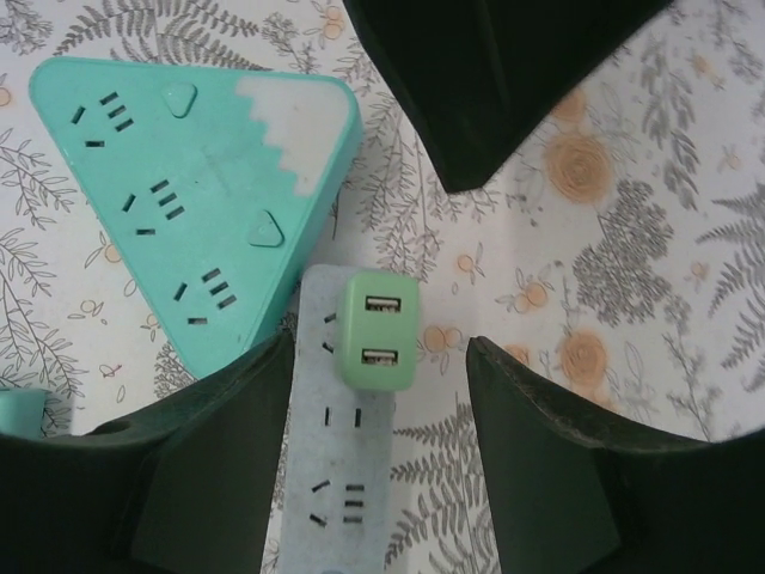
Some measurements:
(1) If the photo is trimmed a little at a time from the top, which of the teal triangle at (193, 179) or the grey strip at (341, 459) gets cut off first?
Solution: the teal triangle
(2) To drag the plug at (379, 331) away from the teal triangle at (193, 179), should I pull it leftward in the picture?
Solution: no
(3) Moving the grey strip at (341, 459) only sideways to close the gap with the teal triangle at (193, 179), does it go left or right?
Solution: left
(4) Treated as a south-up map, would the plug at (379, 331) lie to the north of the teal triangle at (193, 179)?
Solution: yes
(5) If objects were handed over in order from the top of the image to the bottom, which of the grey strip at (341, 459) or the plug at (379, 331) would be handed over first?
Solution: the plug
